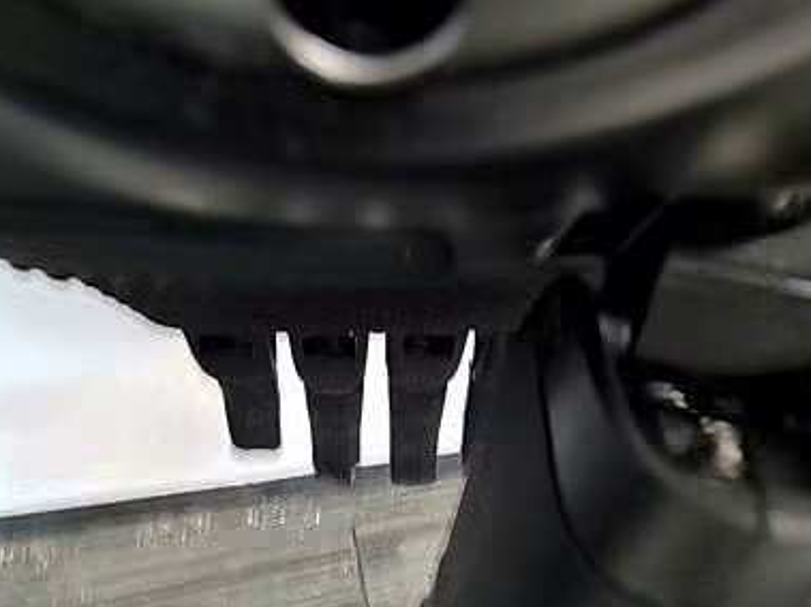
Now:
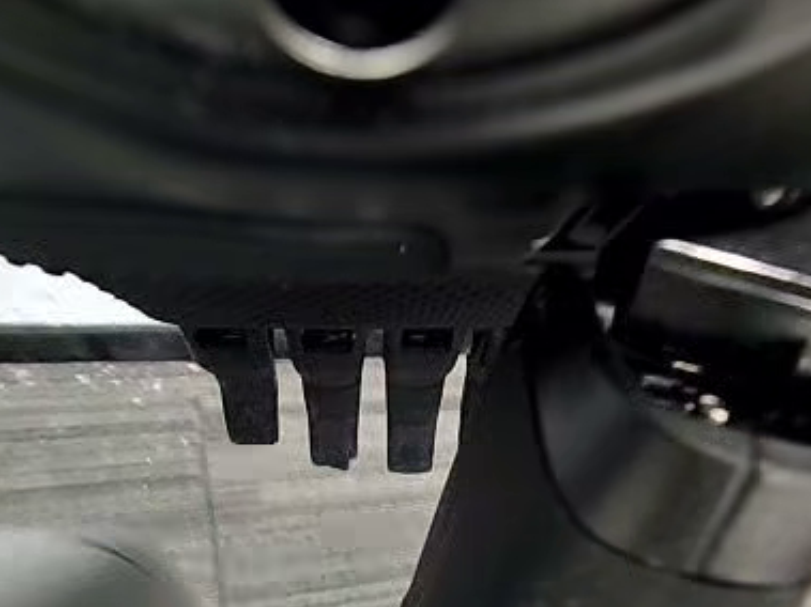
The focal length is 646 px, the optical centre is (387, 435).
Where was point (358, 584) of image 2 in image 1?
out of view
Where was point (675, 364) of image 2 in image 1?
on the gripper
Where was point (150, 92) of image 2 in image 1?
on the gripper
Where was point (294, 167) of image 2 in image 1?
on the gripper
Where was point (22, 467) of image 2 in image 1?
out of view
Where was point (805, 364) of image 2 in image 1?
on the gripper
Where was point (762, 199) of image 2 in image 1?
on the gripper
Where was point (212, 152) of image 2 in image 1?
on the gripper
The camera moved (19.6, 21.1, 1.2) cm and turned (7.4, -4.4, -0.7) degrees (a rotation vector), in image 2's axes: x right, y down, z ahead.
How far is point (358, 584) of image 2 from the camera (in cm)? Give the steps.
Same point in image 1: out of view, so can't triangulate
Depth ≈ 61.3 cm
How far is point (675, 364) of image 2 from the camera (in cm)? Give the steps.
Same point in image 1: it moves with the camera, so can't triangulate
Depth ≈ 6.3 cm
